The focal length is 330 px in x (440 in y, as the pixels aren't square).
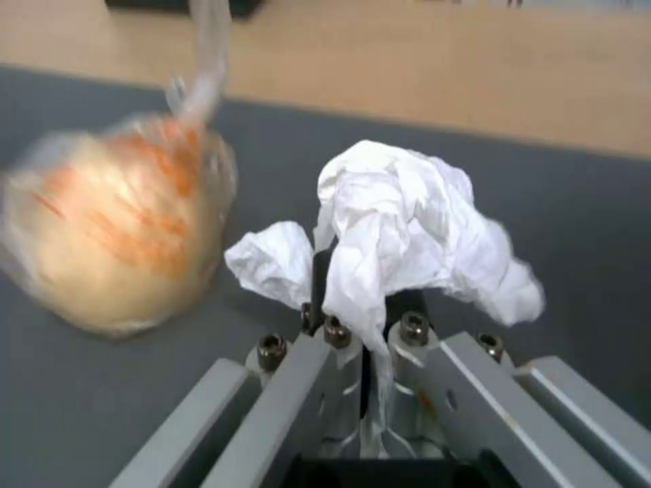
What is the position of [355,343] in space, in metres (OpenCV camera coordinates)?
(0.008, 0.022, 0.097)

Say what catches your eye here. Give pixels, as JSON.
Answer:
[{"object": "crumpled tissue", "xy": [401, 224]}]

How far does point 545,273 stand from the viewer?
16.4 centimetres

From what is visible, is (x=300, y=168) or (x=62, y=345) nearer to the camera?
(x=62, y=345)

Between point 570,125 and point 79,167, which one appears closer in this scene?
point 79,167

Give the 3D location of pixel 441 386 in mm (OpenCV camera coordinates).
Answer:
(28, 27, 82)

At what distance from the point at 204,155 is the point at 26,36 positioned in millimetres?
359

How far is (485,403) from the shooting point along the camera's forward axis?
0.221 ft

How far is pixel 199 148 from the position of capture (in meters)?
0.170

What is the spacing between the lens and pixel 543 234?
0.178m

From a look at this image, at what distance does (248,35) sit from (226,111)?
130 mm

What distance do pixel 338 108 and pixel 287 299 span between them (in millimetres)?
167

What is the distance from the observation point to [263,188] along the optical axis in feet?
0.680

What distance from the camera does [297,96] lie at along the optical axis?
27.6cm

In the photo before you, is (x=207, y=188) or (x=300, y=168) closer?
(x=207, y=188)

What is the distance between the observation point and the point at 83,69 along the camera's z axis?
1.031 feet

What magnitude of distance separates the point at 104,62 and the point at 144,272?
0.272 meters

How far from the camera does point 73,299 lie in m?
0.137
